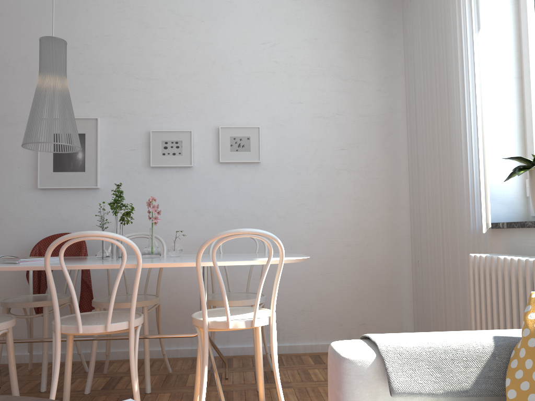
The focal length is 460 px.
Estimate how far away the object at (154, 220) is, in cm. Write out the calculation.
Endpoints: (151, 196), (150, 257)
Real size ~ 34.7 cm
Apparent size = sqrt((151 - 150)**2 + (257 - 196)**2) = 61 px
Distance from the camera = focal length * real size / apparent size = 460 * 34.7 / 61 = 261.7 cm
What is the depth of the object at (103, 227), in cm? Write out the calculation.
Endpoints: (102, 202), (103, 259)
Real size ~ 30.6 cm
Apparent size = sqrt((103 - 102)**2 + (259 - 202)**2) = 57 px
Distance from the camera = focal length * real size / apparent size = 460 * 30.6 / 57 = 246.9 cm
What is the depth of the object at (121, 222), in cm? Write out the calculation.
Endpoints: (118, 199), (120, 258)
Real size ~ 30.3 cm
Apparent size = sqrt((120 - 118)**2 + (258 - 199)**2) = 59 px
Distance from the camera = focal length * real size / apparent size = 460 * 30.3 / 59 = 236.2 cm
